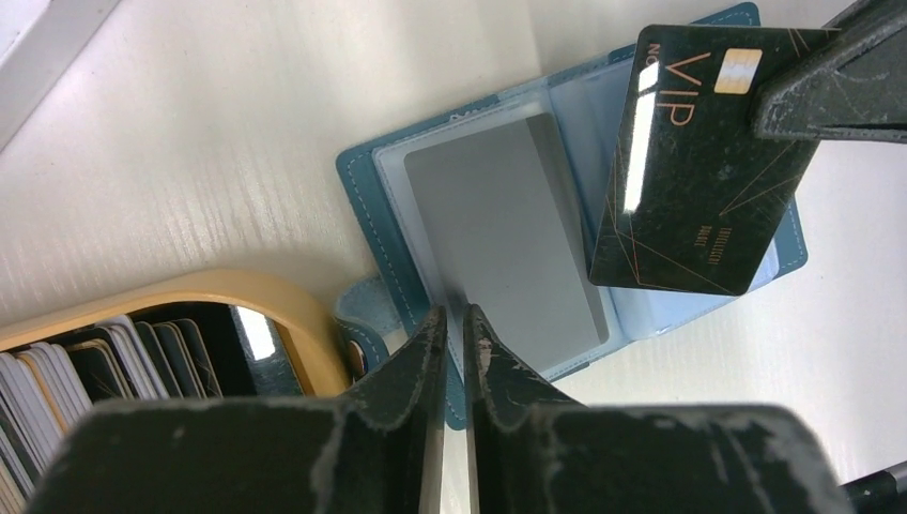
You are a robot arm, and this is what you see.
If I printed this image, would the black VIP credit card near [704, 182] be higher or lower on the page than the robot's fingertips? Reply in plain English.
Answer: In the image, the black VIP credit card near [704, 182] appears higher than the robot's fingertips.
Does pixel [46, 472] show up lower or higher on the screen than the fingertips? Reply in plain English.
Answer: Pixel [46, 472] is lower in the picture.
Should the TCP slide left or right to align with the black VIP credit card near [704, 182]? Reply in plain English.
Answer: Easy: right.
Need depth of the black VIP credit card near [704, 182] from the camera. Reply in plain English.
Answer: Close to 5.3 in.
